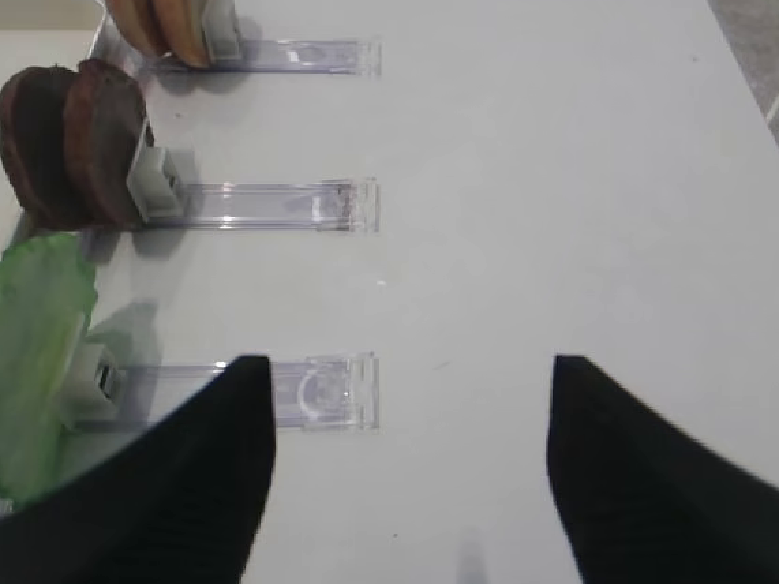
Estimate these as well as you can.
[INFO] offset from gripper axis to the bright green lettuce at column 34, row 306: left 154 mm / down 50 mm
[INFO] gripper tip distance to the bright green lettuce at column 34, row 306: 218 mm
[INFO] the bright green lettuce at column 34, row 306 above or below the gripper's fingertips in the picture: above
